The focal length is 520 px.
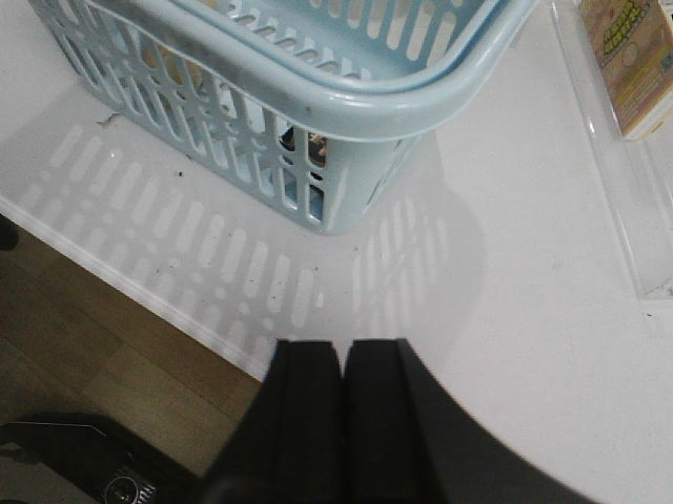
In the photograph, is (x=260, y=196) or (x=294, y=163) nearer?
(x=294, y=163)

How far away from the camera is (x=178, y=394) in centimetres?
104.5

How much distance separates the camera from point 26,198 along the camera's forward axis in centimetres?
37.1

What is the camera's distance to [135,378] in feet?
3.450

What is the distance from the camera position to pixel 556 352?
358 mm

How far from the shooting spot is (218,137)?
0.351m

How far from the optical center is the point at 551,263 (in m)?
0.388

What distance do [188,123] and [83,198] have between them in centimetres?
9.8

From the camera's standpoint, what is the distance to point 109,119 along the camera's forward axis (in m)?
0.405

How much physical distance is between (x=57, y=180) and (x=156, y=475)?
0.784 m

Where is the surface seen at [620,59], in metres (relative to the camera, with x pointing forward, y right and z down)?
(0.434, 0.239, -0.150)

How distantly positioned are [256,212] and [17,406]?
0.905m

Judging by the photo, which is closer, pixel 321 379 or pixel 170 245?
pixel 321 379

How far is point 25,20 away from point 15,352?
83.1 centimetres

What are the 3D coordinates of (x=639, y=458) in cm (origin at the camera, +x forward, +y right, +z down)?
(33.3, 19.6, 14.0)

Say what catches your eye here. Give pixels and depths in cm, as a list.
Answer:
- white desk (505, 315): 36.7 cm

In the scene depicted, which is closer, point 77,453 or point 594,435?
point 594,435

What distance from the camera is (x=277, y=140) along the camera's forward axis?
0.283 m
